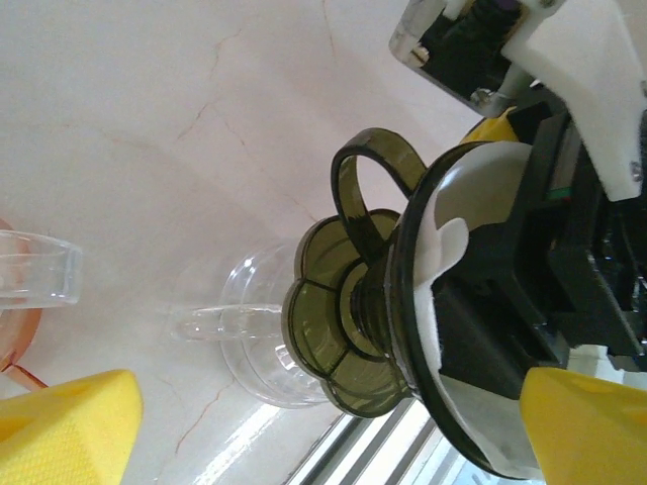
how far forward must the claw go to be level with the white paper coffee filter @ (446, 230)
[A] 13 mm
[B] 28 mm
[B]
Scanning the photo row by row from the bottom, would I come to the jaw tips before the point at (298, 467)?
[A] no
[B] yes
[A]
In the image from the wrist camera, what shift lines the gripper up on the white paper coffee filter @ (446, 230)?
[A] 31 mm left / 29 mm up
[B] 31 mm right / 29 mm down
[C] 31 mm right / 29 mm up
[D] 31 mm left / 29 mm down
[C]
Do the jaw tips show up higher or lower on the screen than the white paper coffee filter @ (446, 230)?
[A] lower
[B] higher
[A]
